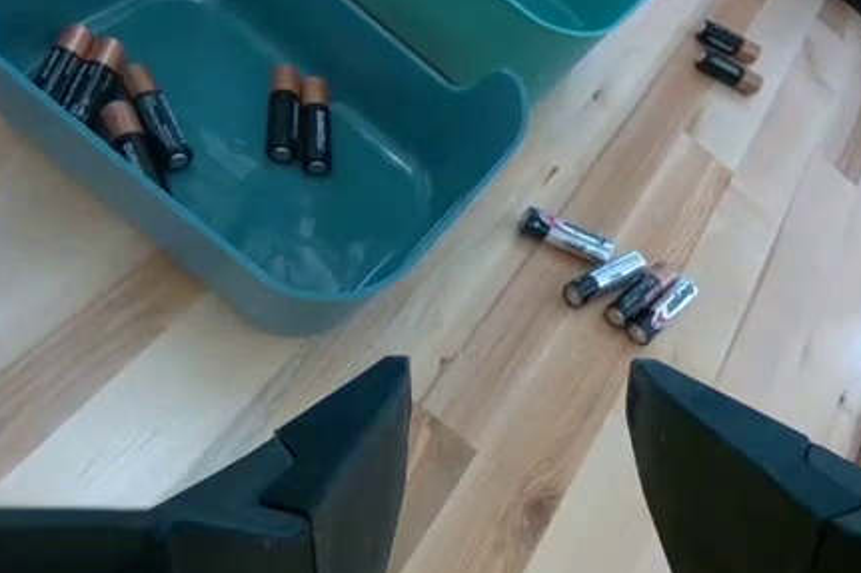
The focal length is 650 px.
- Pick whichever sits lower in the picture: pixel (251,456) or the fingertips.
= pixel (251,456)
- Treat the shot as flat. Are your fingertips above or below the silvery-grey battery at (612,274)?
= below
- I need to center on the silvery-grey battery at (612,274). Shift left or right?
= right
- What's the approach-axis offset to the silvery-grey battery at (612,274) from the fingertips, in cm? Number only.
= 21.7
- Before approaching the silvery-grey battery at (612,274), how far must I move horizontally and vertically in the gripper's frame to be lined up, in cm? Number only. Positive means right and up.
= (6.4, -5.5)
